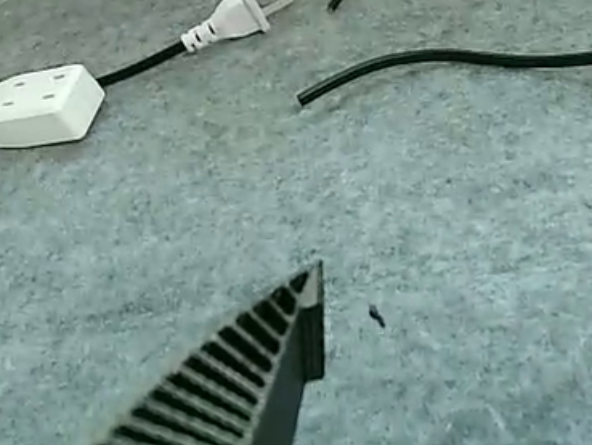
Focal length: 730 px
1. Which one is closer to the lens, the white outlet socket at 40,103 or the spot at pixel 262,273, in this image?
the spot at pixel 262,273
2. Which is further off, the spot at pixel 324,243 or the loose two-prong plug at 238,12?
the loose two-prong plug at 238,12
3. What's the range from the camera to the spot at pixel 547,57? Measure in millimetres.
approximately 278 mm
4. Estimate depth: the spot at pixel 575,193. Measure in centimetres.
approximately 23.3 cm
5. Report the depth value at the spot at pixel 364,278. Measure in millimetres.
approximately 240 mm
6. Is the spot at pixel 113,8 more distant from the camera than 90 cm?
no
